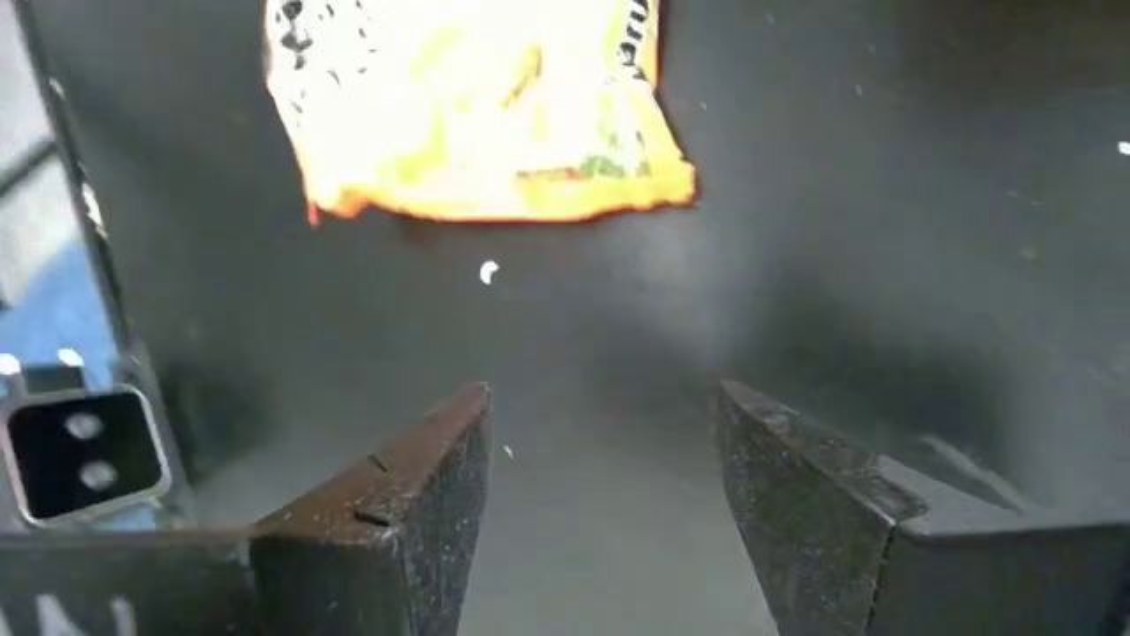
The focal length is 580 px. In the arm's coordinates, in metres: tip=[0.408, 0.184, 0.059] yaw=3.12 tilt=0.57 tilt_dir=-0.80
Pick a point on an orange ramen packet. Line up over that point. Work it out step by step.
Orange ramen packet: at (468, 108)
Going straight down, the gripper lands at: (678, 389)
Error right in the image ≈ -0.055 m
Error up in the image ≈ 0.079 m
Image right, in the arm's axes = (cos(yaw), sin(yaw)) = (cos(3.12), sin(3.12)) = (-1.000, 0.022)
Image up, in the arm's axes = (-sin(yaw), cos(yaw)) = (-0.022, -1.000)
Move = error right · image right + error up · image up = -0.055 · (-1.000, 0.022) + 0.079 · (-0.022, -1.000) = (0.053, -0.080) m
Goal = tip + move = (0.408, 0.184) + (0.053, -0.080) = (0.461, 0.104) m
Length of the move = √(0.053² + (-0.080)²) = 0.096 m
Lined up to begin with (within 0.02 m)? 0.096 ≥ 0.02, so no
